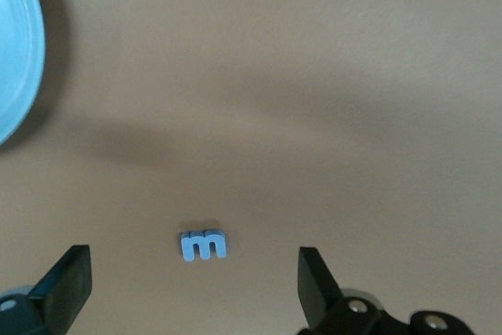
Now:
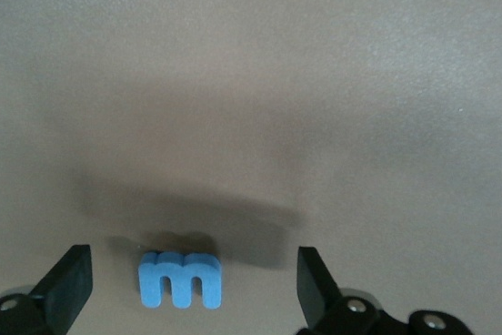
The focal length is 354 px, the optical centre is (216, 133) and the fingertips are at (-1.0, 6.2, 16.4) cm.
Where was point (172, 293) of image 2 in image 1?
[200, 252]
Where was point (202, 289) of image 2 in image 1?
[215, 248]
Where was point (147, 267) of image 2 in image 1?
[185, 239]
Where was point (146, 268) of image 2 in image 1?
[185, 240]
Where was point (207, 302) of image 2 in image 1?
[219, 255]
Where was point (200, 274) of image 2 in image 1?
[214, 240]
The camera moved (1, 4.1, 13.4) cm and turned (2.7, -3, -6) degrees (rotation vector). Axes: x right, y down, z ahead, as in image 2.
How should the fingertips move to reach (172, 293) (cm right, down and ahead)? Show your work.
Same point in image 1: (200, 252)
Lens distortion: small
Without the rotation = (200, 252) rotated by (-2.7, 3, 6) degrees = (205, 269)
Parallax in x = 205 - 172 = 33 px
Pixels from centre = 205 - 216 = -11 px
Depth = (focal length * move right - pixels from centre * move ahead) / parallax = (354 * 1 - (-11) * 13.4) / 33 = (354 - (-147.4)) / 33 = 501.4 / 33 = 15.2 cm
Right of the camera = (x - centre x) * depth / focal length = (172 - 216) * 15.2 / 354 = -1.9 cm
Down from the camera = (y - centre y) * depth / focal length = (293 - 133) * 15.2 / 354 = 6.9 cm
Offset = (right, down, depth) - fingertips = (-1.9, 6.9, 15.2) - (-1.0, 6.2, 16.4) = (-0.9, 0.7, -1.2) cm
Would the fingertips close on that exact spot? yes
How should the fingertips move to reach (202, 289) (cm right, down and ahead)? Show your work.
Same point in image 1: (215, 248)
Lens distortion: small
Without the rotation = (215, 248) rotated by (-2.7, 3, 6) degrees = (221, 267)
Parallax in y = 267 - 289 = -22 px
Pixels from centre = 267 - 133 = 134 px
Depth = (focal length * move down - pixels from centre * move ahead) / parallax = (354 * 4.1 - 134 * 13.4) / (-22) = (1451.4 - 1795.6) / (-22) = -344.2 / (-22) = 15.6 cm
Right of the camera = (x - centre x) * depth / focal length = (202 - 216) * 15.6 / 354 = -0.6 cm
Down from the camera = (y - centre y) * depth / focal length = (289 - 133) * 15.6 / 354 = 6.9 cm
Offset = (right, down, depth) - fingertips = (-0.6, 6.9, 15.6) - (-1.0, 6.2, 16.4) = (0.4, 0.7, -0.8) cm
Would the fingertips close on that exact spot? yes
